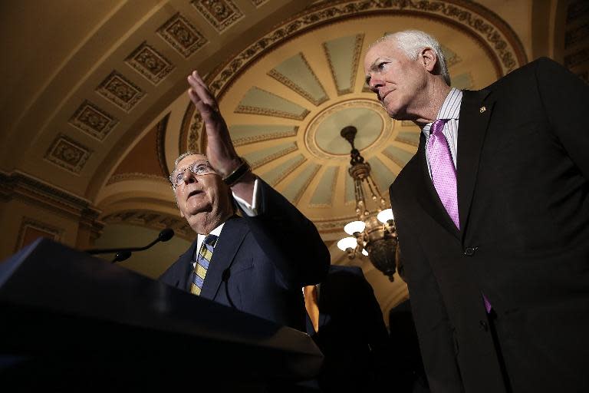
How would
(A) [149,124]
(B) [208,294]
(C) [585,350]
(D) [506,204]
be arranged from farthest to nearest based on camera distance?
(A) [149,124], (B) [208,294], (D) [506,204], (C) [585,350]

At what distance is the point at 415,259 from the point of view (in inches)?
47.1

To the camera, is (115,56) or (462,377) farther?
(115,56)

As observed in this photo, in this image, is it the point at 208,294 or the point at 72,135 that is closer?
the point at 208,294

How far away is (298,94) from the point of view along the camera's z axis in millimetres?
6039

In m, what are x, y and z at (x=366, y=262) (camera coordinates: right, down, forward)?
(1.90, 1.73, 10.26)

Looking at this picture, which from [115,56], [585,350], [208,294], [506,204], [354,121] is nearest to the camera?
[585,350]

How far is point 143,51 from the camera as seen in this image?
14.1ft

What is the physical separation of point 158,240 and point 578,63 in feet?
19.0

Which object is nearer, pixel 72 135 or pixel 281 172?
pixel 72 135

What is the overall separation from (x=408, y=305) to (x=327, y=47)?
419 cm

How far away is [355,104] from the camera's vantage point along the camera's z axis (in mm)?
6418

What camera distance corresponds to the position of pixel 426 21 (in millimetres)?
4977

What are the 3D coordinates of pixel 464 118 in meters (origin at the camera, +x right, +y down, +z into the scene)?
(0.48, -0.22, 1.09)

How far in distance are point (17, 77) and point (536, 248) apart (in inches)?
189

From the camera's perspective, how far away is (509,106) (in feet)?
3.34

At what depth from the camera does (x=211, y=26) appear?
4.34 m

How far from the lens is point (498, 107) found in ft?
3.44

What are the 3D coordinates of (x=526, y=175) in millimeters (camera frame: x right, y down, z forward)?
(543, -49, 908)

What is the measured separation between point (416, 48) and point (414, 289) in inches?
33.3

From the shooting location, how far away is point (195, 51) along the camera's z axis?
4527 mm

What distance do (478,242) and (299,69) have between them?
5106mm

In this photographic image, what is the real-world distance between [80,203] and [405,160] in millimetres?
5756
